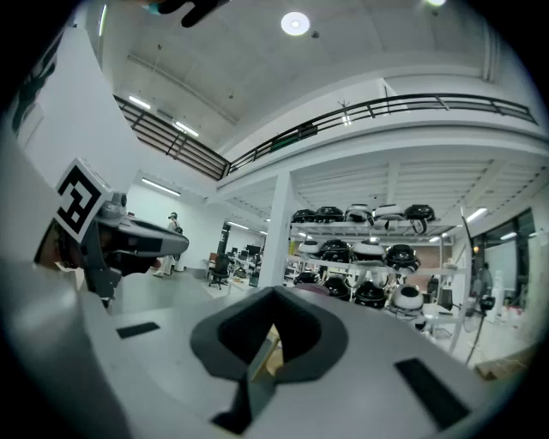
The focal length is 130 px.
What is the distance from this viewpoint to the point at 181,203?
3779 mm

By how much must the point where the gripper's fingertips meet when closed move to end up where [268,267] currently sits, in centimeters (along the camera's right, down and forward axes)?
(-6.2, 53.5, 147.9)

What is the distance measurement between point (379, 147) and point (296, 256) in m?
1.610

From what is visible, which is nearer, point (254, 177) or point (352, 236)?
point (352, 236)

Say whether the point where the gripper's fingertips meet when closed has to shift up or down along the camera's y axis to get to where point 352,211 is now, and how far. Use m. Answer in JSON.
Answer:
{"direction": "up", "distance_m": 0.150}

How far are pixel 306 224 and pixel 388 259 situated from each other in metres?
0.944

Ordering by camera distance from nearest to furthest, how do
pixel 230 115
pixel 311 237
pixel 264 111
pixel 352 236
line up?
pixel 352 236, pixel 311 237, pixel 264 111, pixel 230 115

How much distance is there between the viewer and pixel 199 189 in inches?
136.21

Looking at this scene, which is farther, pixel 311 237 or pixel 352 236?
pixel 311 237

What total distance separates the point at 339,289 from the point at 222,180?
3.497 meters

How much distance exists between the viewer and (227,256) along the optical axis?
14.186 ft

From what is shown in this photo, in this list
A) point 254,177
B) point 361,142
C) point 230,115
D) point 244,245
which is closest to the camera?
point 361,142

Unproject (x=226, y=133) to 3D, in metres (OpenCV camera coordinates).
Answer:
(-2.010, -3.648, 4.608)

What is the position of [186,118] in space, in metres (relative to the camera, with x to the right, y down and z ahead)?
(-3.625, -4.224, 3.903)

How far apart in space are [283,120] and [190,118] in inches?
155.76

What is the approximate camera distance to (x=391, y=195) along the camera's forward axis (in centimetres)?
192.5

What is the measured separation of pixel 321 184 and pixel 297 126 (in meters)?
1.359

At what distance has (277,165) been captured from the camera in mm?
2092

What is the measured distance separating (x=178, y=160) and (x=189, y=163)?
0.286m

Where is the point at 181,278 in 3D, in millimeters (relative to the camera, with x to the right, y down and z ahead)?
(-2567, 1590, 2956)

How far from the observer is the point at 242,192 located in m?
2.884

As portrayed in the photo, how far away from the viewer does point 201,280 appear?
3.670m

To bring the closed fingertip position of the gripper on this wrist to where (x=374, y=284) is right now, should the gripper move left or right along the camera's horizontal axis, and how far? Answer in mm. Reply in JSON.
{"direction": "right", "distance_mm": 874}

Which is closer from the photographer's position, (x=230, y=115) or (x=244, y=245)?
(x=230, y=115)

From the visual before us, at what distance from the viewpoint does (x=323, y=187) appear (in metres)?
2.528

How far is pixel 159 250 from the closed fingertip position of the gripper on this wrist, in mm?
141

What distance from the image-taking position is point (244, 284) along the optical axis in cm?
218.7
